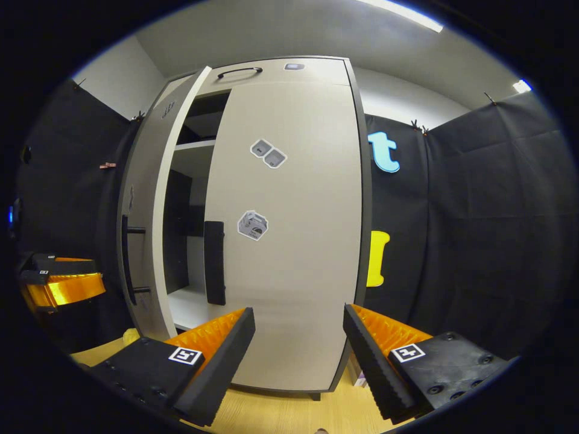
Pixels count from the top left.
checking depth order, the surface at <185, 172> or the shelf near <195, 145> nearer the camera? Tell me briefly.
It looks like the shelf near <195, 145> is nearer.
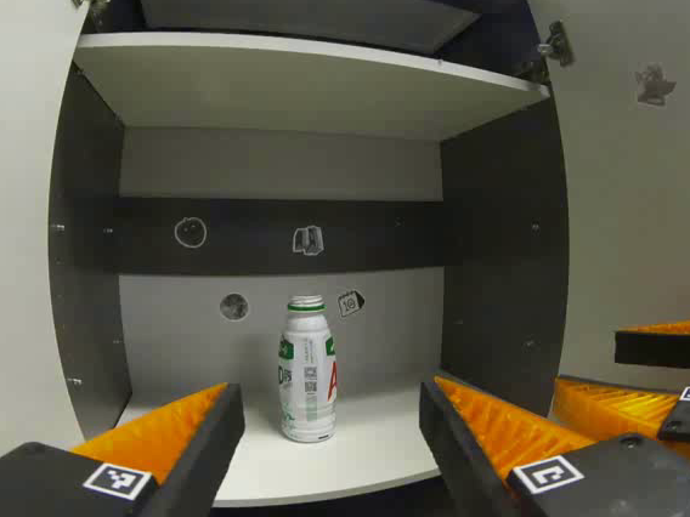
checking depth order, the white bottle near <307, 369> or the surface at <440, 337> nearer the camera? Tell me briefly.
It looks like the white bottle near <307, 369> is nearer.
